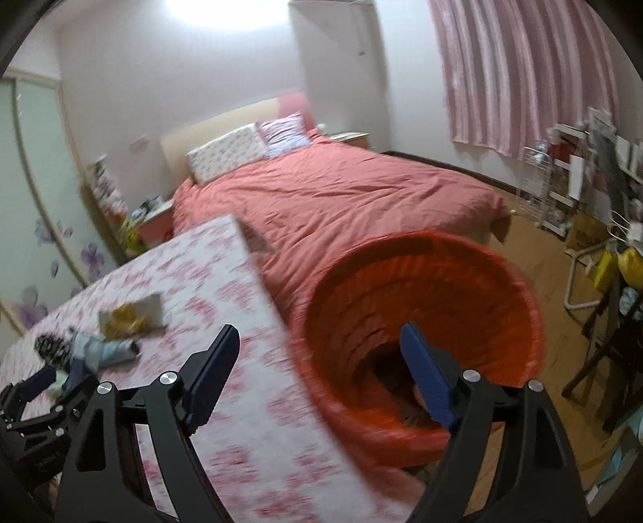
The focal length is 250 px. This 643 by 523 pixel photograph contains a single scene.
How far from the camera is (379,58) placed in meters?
2.185

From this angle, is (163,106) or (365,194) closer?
(365,194)

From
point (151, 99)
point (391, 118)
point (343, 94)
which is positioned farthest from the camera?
point (391, 118)

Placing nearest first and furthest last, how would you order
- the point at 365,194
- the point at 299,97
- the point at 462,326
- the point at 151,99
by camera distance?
the point at 462,326 → the point at 365,194 → the point at 151,99 → the point at 299,97

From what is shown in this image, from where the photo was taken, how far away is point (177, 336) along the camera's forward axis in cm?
24.4

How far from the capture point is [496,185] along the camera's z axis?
1.868 metres

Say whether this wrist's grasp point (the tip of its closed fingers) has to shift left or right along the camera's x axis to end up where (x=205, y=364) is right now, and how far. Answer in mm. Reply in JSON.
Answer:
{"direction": "left", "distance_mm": 42}

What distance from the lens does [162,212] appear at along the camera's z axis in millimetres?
1703

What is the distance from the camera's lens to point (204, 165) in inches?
70.03

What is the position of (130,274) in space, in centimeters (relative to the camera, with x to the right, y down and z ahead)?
(-38.8, 2.5, 39.4)

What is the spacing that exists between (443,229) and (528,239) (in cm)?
107.4

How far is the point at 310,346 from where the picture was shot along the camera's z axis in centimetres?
23.2

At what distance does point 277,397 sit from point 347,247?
0.591 meters

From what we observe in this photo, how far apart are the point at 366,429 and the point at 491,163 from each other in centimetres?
252.7

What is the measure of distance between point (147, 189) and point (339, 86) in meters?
2.239

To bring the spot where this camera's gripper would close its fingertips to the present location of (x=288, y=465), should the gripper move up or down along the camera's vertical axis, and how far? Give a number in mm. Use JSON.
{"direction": "down", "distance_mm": 104}

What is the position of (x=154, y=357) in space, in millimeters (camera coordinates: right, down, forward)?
(-192, 110, 222)

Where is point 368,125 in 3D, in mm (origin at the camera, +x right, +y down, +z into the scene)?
(558, -1631, 2626)

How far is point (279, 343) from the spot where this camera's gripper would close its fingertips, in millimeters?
107

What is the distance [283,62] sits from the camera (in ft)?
6.064

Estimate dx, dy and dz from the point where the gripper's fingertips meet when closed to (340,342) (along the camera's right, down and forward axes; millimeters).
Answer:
(26, 78, 208)

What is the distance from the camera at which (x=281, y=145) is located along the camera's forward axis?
6.575 ft

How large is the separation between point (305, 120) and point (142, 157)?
63.10 inches

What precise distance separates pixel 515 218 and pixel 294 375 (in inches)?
78.19

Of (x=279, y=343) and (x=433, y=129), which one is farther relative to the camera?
(x=433, y=129)

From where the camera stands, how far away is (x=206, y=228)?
46.8 centimetres

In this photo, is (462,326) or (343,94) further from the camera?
(343,94)
